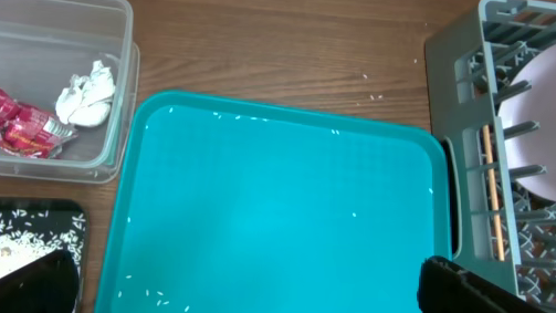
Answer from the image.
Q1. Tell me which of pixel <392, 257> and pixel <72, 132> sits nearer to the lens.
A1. Pixel <72, 132>

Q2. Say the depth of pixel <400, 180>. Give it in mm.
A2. Approx. 492 millimetres

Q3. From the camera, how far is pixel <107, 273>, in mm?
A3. Approx. 381 millimetres

